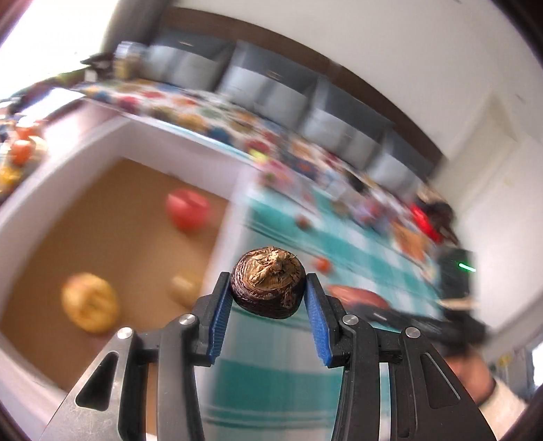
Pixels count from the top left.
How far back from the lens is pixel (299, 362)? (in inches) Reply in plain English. Close to 11.0 inches.
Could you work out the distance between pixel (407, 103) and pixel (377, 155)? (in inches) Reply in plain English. Roughly 22.0 inches.
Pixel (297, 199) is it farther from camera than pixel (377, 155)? Nope.
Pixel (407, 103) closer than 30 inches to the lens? Nope.
